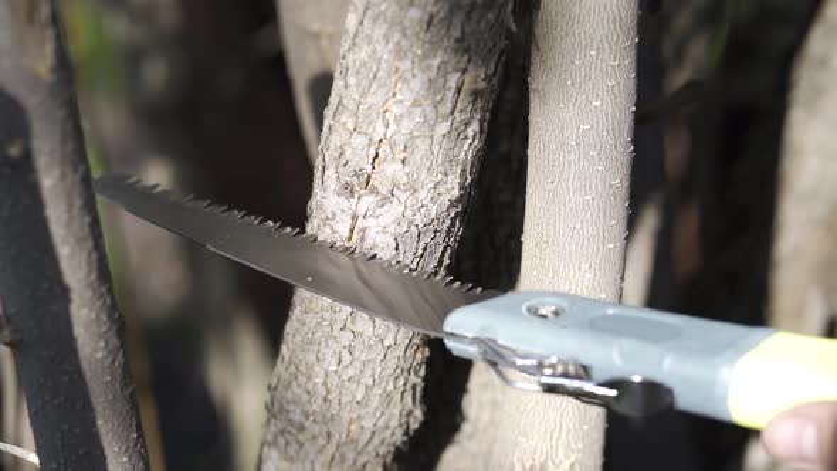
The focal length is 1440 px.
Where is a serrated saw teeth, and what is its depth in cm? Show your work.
Pixel: (300, 260)
Edge pixels: (95, 183), (487, 297)
Apparent size = √((487 − 95)² + (297 − 183)²) = 408 px
Physical size ≈ 16.0 cm
Distance = focal length × physical size / apparent size = 1440 × 16.0 / 408 = 56.5 cm
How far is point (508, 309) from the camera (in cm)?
52.2
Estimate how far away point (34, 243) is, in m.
0.47
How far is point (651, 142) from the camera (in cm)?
70.0
